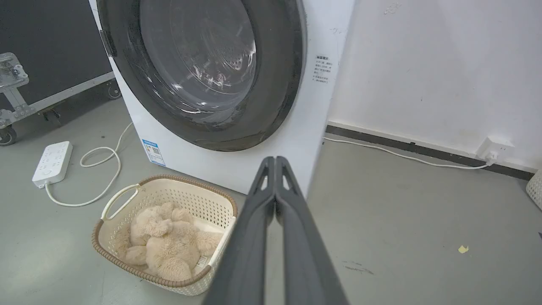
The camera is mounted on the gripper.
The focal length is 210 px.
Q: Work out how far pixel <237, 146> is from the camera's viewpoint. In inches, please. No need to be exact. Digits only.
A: 20
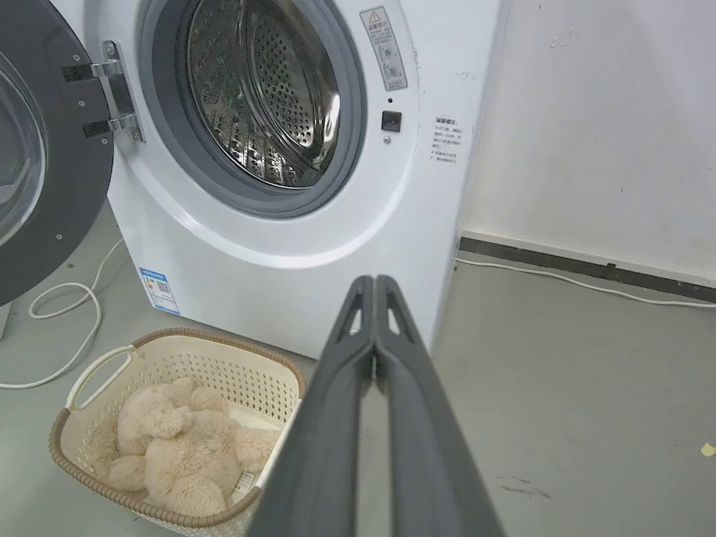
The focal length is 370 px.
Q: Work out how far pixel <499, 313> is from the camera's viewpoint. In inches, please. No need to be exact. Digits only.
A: 34
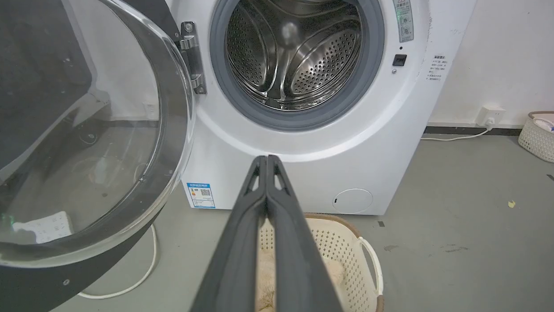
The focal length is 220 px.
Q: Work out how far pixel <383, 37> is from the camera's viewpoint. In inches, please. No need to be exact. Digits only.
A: 16
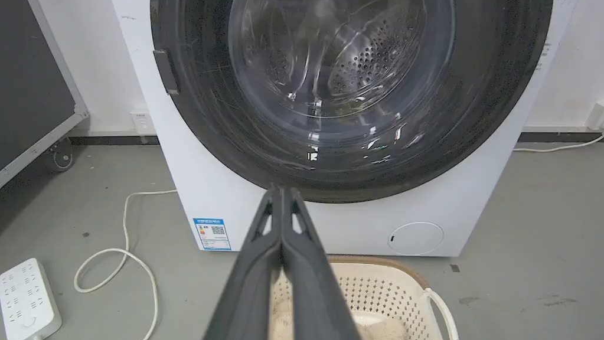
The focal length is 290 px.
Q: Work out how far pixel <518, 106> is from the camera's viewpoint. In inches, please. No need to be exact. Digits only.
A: 17
